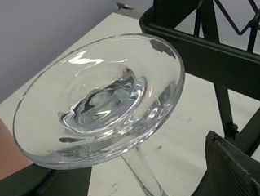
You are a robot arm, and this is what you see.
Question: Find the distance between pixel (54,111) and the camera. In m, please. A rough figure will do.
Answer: That's 0.12 meters.

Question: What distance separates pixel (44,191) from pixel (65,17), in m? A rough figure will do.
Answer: Roughly 0.60 meters.

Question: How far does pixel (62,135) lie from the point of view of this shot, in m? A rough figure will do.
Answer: About 0.11 meters.

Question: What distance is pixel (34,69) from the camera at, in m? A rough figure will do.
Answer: Roughly 0.64 meters.

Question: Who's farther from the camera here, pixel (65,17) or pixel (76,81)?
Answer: That would be pixel (65,17).

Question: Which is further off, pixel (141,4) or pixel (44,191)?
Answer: That's pixel (141,4).

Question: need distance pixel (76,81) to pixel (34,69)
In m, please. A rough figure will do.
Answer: It's about 0.54 meters.

